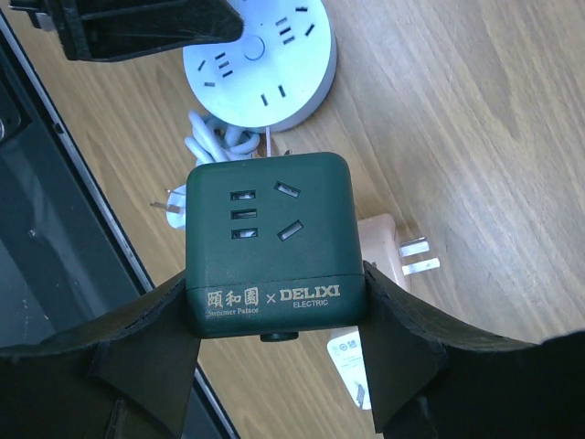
- the dark green cube adapter at pixel column 275, row 269 width, estimated: 0.056 m
